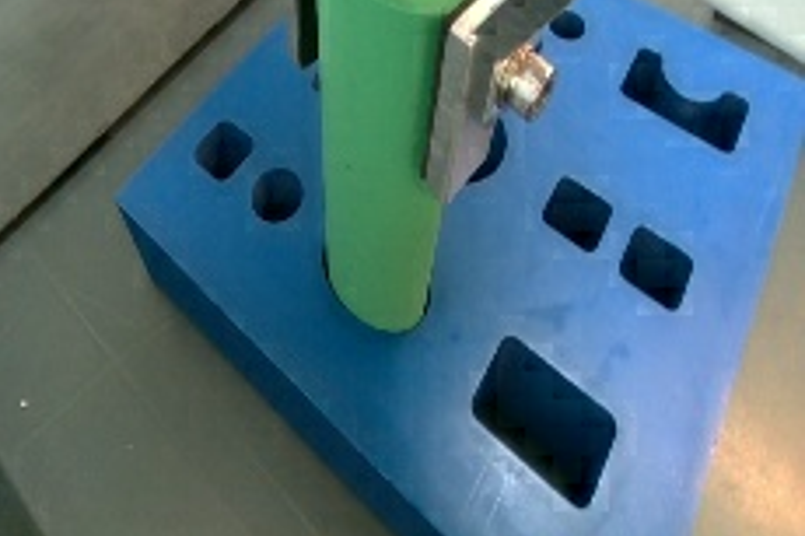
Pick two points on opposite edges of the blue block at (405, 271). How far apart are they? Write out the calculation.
True span ≈ 24.1 cm
Endpoints: (125, 191), (737, 367)
Span in the image = √((737 - 125)² + (367 - 191)²) = 637 px
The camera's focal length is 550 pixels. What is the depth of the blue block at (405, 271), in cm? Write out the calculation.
Depth = focal length × true span / span in the image = 550 × 24.1 / 637 = 20.8 cm
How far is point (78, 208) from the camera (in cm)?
30.1
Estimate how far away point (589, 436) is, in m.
0.196
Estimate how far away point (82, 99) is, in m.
0.314
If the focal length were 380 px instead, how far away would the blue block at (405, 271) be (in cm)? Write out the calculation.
Depth = focal length × true span / span in the image = 380 × 24.1 / 637 = 14.4 cm
